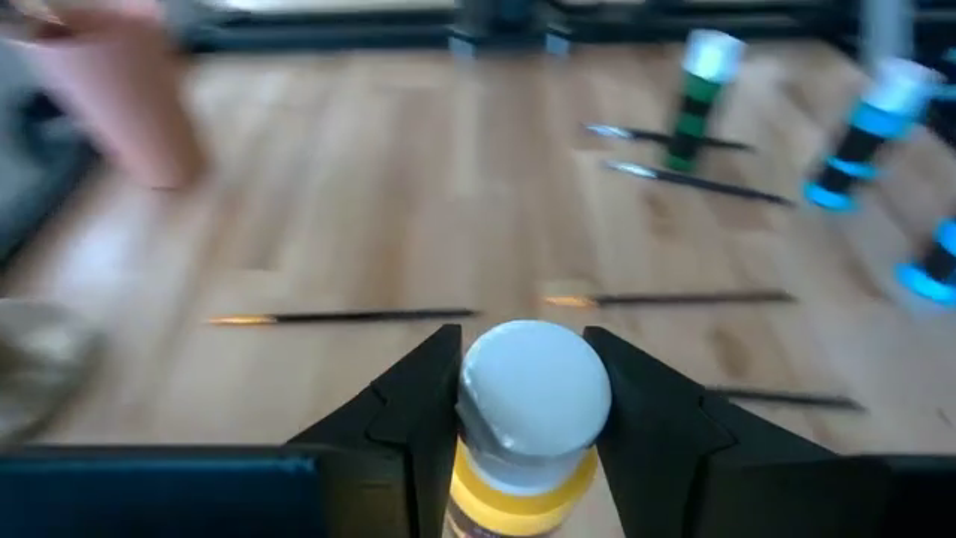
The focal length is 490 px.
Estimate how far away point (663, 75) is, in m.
0.499
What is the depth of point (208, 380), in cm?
27.6
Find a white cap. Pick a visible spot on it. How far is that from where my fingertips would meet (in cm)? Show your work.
Where the fingertips would meet: pixel (526, 357), depth: about 11.0 cm
White cap: pixel (714, 50), depth: about 32.6 cm
Forward = object depth - fingertip depth = 32.6 - 11.0 = 21.6 cm
Right of the fingertips: about 14.9 cm
Down from the fingertips: about -17.0 cm
Total distance = sqrt(forward^2 + right^2 + down^2) = sqrt(21.6^2 + 14.9^2 + (-17.0)^2) = 31.3 cm
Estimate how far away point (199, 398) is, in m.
0.269
